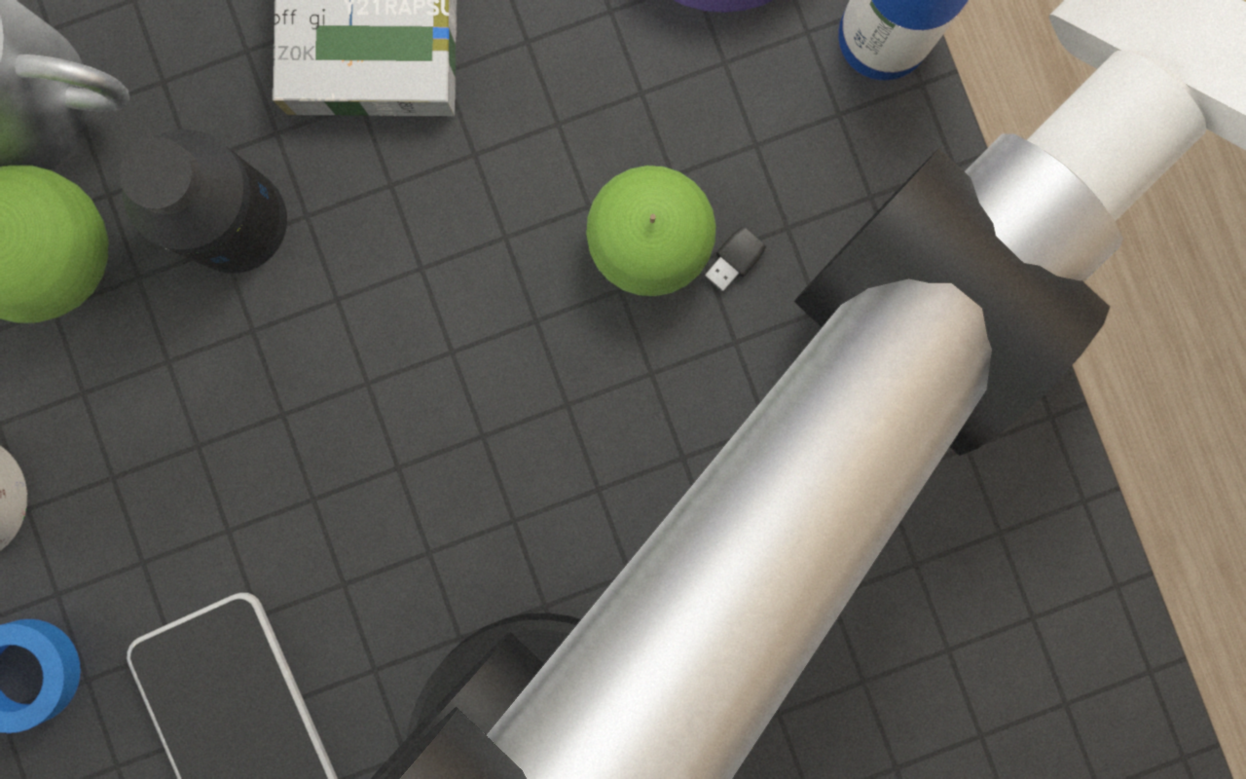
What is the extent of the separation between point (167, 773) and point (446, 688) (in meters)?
0.152

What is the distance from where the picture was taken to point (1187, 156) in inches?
37.95

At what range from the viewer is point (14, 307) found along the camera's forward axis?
0.598 m

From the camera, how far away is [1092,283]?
121.9 cm

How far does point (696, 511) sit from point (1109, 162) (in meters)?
0.247

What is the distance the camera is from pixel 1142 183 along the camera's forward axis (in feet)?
1.853

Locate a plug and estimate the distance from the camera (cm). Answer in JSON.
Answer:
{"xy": [735, 258], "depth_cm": 64.4}

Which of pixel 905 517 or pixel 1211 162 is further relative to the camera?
pixel 1211 162

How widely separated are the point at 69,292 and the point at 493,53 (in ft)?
0.766

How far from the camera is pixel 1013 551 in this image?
0.645 meters

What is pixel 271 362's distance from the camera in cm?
64.9

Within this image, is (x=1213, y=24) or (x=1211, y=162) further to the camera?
(x=1211, y=162)

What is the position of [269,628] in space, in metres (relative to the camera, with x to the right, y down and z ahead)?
(-0.172, 0.116, 0.637)

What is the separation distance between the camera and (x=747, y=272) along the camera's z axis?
0.645 m

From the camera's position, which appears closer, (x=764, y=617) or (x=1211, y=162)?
(x=764, y=617)

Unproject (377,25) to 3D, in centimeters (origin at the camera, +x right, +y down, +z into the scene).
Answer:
(-11.8, -17.5, 62.9)

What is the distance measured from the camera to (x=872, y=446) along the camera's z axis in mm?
485

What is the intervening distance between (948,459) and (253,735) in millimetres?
365
